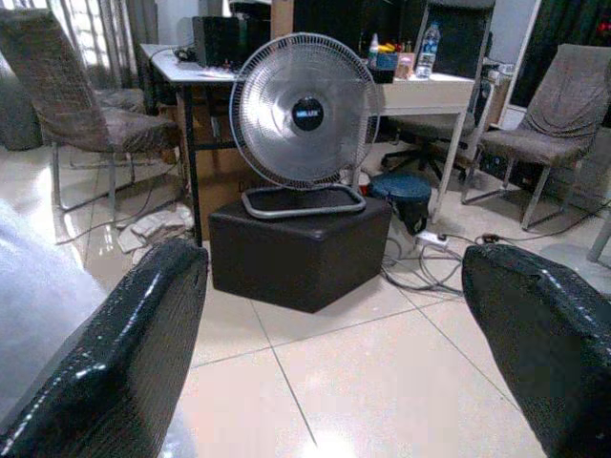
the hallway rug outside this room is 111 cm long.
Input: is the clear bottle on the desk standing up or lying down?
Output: the bottle is standing upright.
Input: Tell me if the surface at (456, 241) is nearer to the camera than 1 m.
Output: Nope.
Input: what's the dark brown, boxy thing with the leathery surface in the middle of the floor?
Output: an ottoman or padded stool
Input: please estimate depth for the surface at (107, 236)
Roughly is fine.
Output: 1.6 m.
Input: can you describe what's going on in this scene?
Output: it's an indoor room with a shiny tiled floor, desks and several chairs around the edges. a round metal fan sits on a dark padded block in the middle, with loose cables on the floor nearby. two dark gripper fingers show at the left and right edges.
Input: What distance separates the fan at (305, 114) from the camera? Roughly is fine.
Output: 1.1 m.
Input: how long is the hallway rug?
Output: the hallway rug is 111 cm long.
